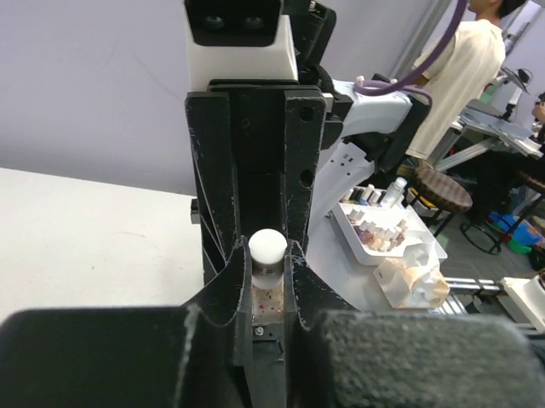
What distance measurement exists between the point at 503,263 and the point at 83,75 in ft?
9.513

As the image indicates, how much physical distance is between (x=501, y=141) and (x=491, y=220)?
2.258 ft

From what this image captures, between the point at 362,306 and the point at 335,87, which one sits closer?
the point at 335,87

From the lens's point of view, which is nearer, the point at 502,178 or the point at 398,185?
the point at 398,185

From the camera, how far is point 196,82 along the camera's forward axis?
179 mm

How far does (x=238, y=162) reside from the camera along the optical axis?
0.643 ft

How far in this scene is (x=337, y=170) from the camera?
19.98 inches

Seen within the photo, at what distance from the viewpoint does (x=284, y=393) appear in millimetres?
490

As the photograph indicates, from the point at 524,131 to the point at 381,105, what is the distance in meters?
2.597

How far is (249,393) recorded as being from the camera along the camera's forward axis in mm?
91

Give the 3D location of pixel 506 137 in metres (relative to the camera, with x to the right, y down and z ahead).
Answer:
(1.581, -0.490, 2.251)

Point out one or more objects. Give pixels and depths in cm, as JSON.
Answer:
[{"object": "round stool", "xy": [441, 189], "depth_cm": 155.7}]

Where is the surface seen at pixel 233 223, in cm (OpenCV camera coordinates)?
(-2.2, 0.8, 17.8)

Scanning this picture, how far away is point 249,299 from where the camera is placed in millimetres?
94

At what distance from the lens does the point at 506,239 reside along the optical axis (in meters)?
2.653

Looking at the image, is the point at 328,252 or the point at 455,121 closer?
the point at 328,252

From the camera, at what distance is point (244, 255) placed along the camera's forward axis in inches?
4.84

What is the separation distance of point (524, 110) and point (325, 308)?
328.2 centimetres
